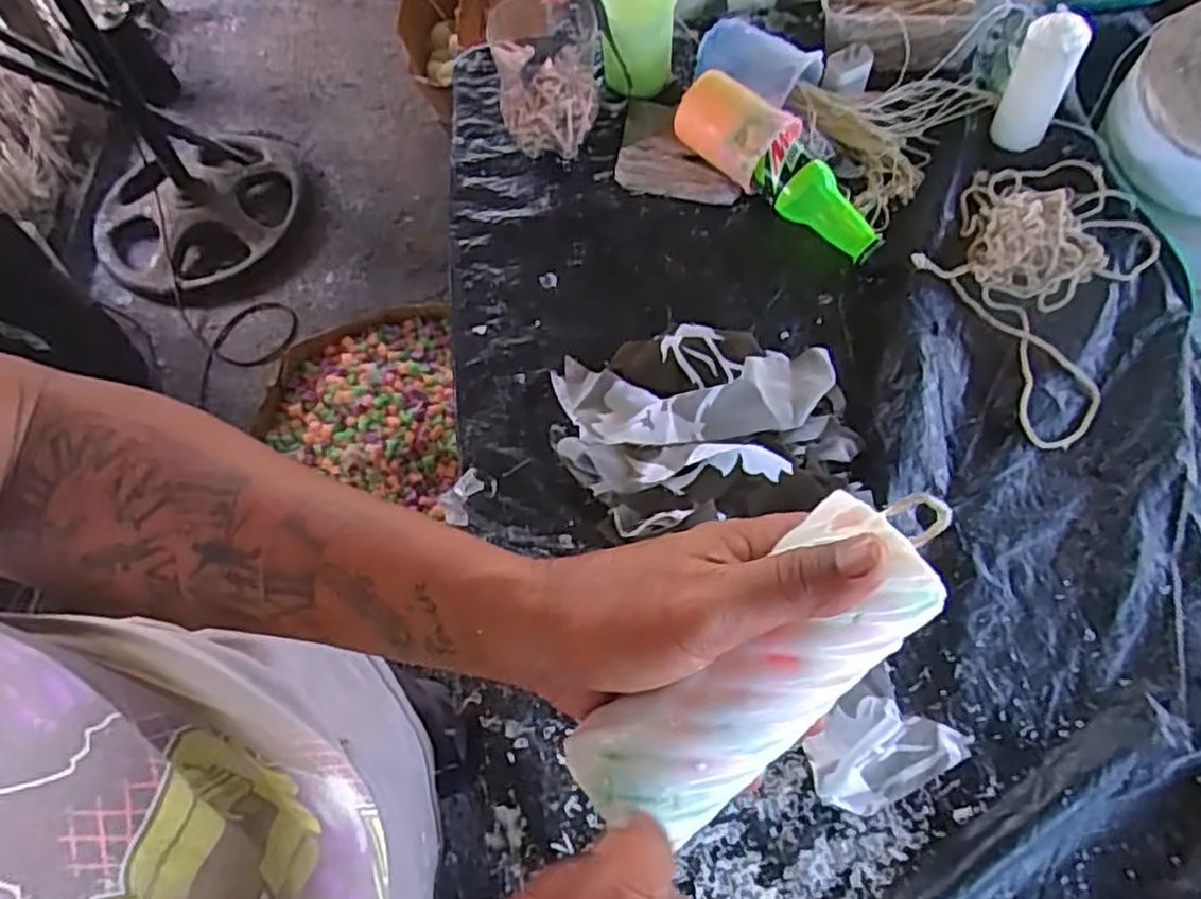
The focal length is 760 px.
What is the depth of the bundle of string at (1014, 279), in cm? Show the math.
Edge pixels: (961, 192), (1100, 406)
Physical size: about 21.3 cm
Size in pixels = sqrt((1100 - 961)^2 + (406 - 192)^2) = 255 px
Depth = focal length * physical size / size in pixels = 760 * 21.3 / 255 = 63.5 cm
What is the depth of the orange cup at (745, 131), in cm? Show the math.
Edge pixels: (680, 101), (783, 164)
Physical size: about 11.1 cm
Size in pixels = sqrt((783 - 680)^2 + (164 - 101)^2) = 121 px
Depth = focal length * physical size / size in pixels = 760 * 11.1 / 121 = 69.7 cm
